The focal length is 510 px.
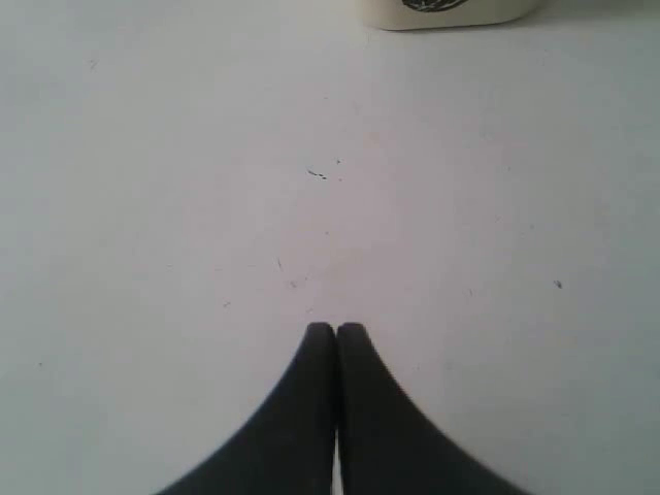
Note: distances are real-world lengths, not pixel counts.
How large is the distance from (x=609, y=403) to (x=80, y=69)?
1.454ft

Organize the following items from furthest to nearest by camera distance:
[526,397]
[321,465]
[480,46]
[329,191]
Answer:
[480,46] → [329,191] → [526,397] → [321,465]

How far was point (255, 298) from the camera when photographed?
0.841ft

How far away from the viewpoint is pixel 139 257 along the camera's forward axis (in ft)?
0.936

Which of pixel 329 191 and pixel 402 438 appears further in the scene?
pixel 329 191

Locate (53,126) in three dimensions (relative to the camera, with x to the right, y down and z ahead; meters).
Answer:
(-0.205, -0.073, 0.382)

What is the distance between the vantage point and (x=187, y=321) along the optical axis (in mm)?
253

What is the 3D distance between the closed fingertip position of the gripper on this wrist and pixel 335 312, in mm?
125

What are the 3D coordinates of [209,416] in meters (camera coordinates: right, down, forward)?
(-0.051, 0.082, 0.219)

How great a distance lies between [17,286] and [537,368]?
0.885ft

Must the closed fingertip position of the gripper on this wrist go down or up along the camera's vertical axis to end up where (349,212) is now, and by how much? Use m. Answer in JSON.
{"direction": "up", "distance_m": 0.038}

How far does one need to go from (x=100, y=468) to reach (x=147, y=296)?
84 millimetres

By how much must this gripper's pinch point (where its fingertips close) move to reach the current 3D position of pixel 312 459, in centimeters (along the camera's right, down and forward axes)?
(-0.4, -0.1, -5.3)

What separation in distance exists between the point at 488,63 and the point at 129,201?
0.858 ft

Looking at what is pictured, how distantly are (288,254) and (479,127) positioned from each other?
0.147 m

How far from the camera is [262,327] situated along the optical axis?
24.5 centimetres

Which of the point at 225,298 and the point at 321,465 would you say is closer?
the point at 321,465

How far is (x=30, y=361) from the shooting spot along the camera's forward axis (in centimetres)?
25.0

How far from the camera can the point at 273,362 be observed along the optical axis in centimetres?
23.2

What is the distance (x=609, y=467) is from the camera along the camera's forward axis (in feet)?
0.614

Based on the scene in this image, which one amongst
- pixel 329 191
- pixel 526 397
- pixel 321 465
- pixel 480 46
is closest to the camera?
pixel 321 465

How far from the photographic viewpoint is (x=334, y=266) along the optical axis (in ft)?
0.863

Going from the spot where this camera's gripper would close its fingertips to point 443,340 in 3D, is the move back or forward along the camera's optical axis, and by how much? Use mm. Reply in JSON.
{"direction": "forward", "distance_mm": 108}

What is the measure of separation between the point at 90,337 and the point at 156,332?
34 mm

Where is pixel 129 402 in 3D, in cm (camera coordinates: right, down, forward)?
(-8.9, 7.9, 22.8)

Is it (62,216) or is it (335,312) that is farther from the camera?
(62,216)

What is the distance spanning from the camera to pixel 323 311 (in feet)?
0.807
